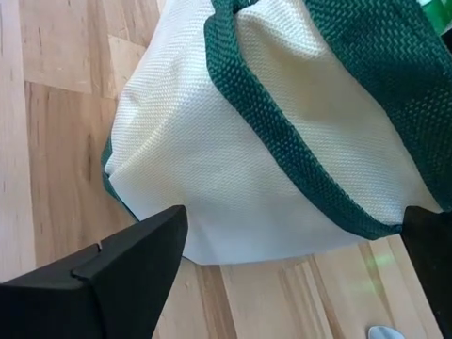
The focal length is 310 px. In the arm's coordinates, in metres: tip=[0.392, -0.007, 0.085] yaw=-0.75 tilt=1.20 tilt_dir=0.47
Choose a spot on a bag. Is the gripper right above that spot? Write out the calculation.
Bag: at (300, 123)
Going straight down, the gripper lands at: (296, 225)
Error right in the image ≈ -0.024 m
Error up in the image ≈ 0.014 m
Image right, in the arm's axes = (cos(yaw), sin(yaw)) = (cos(-0.75), sin(-0.75)) = (0.732, -0.682)
Image up, in the arm's axes = (-sin(yaw), cos(yaw)) = (0.682, 0.732)
Move = error right * image right + error up * image up = -0.024 * (0.732, -0.682) + 0.014 * (0.682, 0.732) = (-0.008, 0.027) m
Target = tip + move = (0.392, -0.007) + (-0.008, 0.027) = (0.384, 0.020) m
Distance to move = sqrt((-0.008)^2 + 0.027^2) = 0.028 m
Lined up (within 0.02 m)? 0.028 >= 0.02, so no
